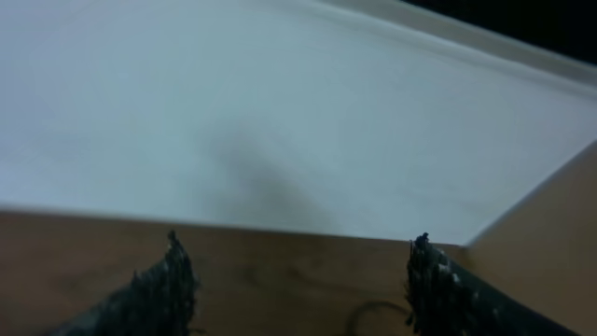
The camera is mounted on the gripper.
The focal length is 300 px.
**Tell me how much more distant pixel <283, 126> is than pixel <235, 35>. Use centimetres. No need to be exact.**
8

**Could you work out the distance between pixel <467, 22> and pixel <242, 98> in centimetres? No need to be exact.**
27

**Guess how far pixel <382, 133> is from the lens. Use centimetres. No need to be exact.**
40

**If I'm looking through this camera, how far away is pixel <40, 321> in centimetres? No need to be exact.**
35

**I need to know: is pixel <57, 39> over 12 centimetres from the camera?**
yes

**does pixel <242, 98> exceed 60 centimetres in distance from the camera**
no

